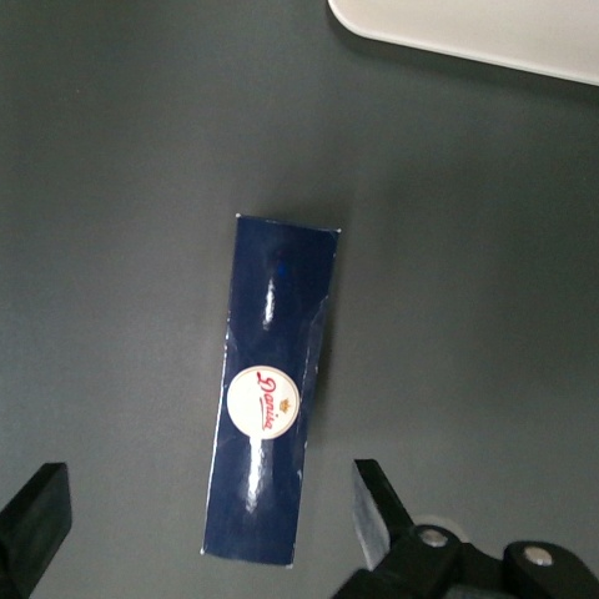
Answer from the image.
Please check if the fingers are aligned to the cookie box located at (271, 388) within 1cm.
nope

